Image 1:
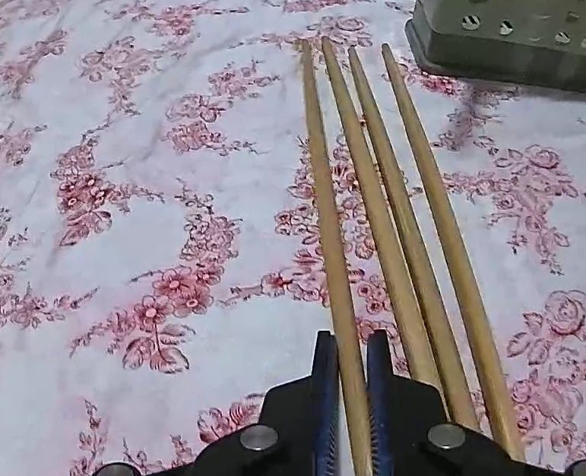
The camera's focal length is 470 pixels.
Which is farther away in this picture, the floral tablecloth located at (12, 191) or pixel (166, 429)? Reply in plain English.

Ranking the floral tablecloth located at (12, 191) and pixel (166, 429) by depth, the farther comes out as the floral tablecloth located at (12, 191).

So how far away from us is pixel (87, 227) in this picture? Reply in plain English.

Pixel (87, 227) appears at a camera distance of 15.9 centimetres.

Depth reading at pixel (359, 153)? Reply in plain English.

Seen from the camera, pixel (359, 153) lies at a depth of 18.1 centimetres.

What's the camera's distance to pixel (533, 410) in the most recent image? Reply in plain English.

The distance from the camera to pixel (533, 410) in the most recent image is 11.9 centimetres.

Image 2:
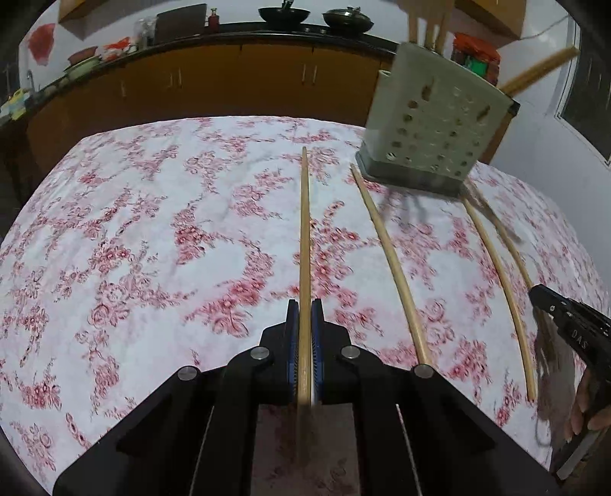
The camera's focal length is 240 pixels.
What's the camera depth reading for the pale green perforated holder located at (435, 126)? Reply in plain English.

The estimated depth of the pale green perforated holder located at (435, 126) from the camera is 17.3 centimetres.

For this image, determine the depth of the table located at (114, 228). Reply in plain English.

From where the picture was taken, the table located at (114, 228) is about 14.8 centimetres away.

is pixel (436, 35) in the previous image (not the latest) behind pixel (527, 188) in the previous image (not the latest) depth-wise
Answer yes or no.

Yes.

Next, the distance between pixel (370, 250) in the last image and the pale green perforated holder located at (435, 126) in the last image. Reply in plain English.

The 3D distance between pixel (370, 250) in the last image and the pale green perforated holder located at (435, 126) in the last image comes to 13.6 centimetres.

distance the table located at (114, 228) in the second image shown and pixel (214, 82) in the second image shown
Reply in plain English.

The 3D distance between the table located at (114, 228) in the second image shown and pixel (214, 82) in the second image shown comes to 129.8 centimetres.

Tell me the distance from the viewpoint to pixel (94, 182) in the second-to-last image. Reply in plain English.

Pixel (94, 182) in the second-to-last image appears at a camera distance of 17.3 centimetres.

